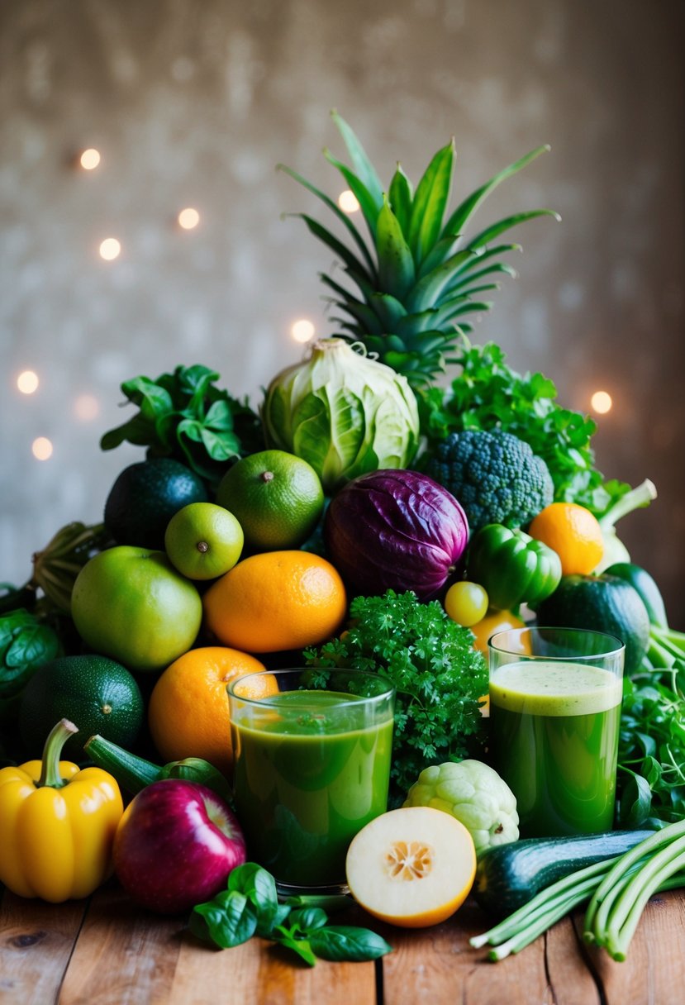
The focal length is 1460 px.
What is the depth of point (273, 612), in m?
0.795
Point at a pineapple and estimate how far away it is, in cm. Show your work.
Pixel: (411, 260)
Edges: (397, 166), (420, 387)
Size in pixels = √((420 − 397)² + (387 − 166)²) = 222 px
Real size ≈ 15.0 cm
Depth = focal length × real size / size in pixels = 1460 × 15.0 / 222 = 98.6 cm
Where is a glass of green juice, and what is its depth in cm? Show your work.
Pixel: (308, 767)
Edges: (294, 892), (321, 670)
Size in pixels = √((321 − 294)² + (892 − 670)²) = 224 px
Real size ≈ 10.5 cm
Depth = focal length × real size / size in pixels = 1460 × 10.5 / 224 = 68.4 cm
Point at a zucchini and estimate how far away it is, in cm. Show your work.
Pixel: (541, 864)
Edges: (473, 890), (650, 831)
Size in pixels = √((650 − 473)² + (890 − 831)²) = 187 px
Real size ≈ 8.7 cm
Depth = focal length × real size / size in pixels = 1460 × 8.7 / 187 = 67.9 cm
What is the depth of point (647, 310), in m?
1.327
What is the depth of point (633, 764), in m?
0.789
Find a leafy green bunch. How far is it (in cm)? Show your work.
Pixel: (521, 419)
Edges: (451, 361), (625, 492)
Size in pixels = √((625 − 451)² + (492 − 361)²) = 218 px
Real size ≈ 14.3 cm
Depth = focal length × real size / size in pixels = 1460 × 14.3 / 218 = 95.8 cm
